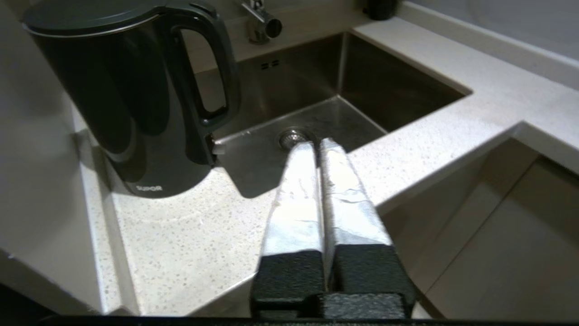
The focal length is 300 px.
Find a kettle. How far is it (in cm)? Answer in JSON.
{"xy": [109, 41], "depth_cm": 25.4}
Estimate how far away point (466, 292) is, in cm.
86.0
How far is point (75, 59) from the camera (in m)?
0.256
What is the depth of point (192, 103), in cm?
34.8
